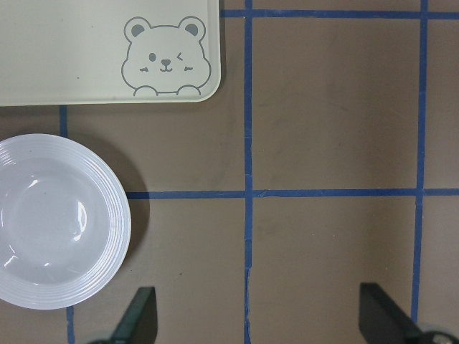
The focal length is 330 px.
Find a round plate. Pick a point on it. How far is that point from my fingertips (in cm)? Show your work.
Where the fingertips would meet: at (255, 292), depth ≈ 16.0 cm
Round plate: at (49, 223), depth ≈ 44.9 cm
Forward = object depth − fingertip depth = 44.9 − 16.0 = 28.9 cm
Right of the fingertips ≈ -25.6 cm
Down from the fingertips ≈ 1.1 cm
Distance = √(forward² + right² + down²) = √(28.9² + (-25.6)² + 1.1²) = 38.6 cm
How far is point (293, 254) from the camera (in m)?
0.472
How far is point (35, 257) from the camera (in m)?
0.448
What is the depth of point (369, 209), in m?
0.470
